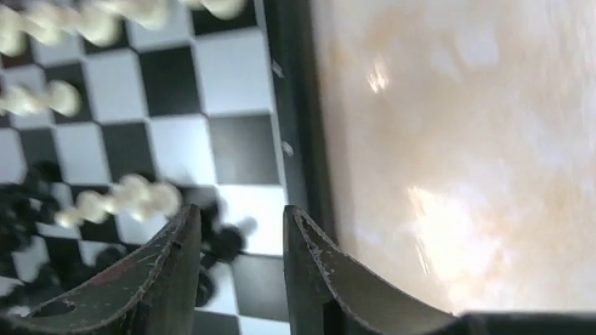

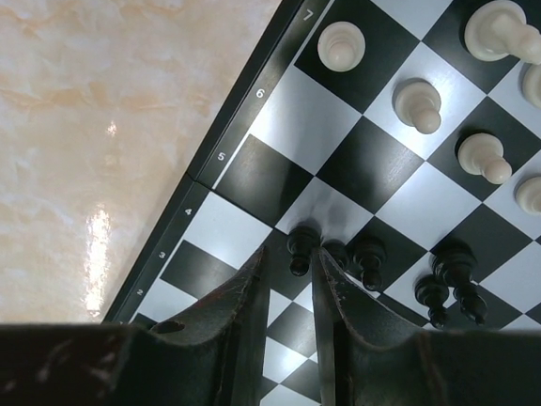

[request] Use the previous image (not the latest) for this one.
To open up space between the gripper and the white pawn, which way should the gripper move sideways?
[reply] right
